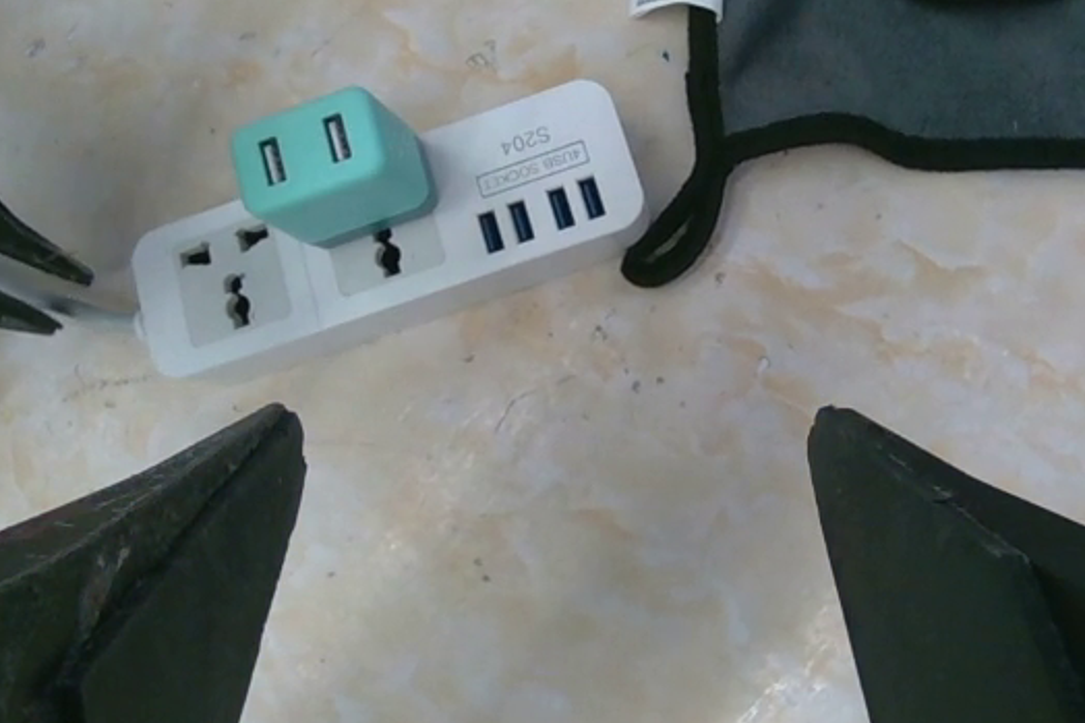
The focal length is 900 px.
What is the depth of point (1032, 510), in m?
0.098
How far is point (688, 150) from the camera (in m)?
0.290
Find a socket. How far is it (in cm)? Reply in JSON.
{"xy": [526, 160], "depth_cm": 26.4}
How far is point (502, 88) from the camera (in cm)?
30.2
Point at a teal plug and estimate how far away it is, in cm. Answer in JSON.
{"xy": [330, 158], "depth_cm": 22.3}
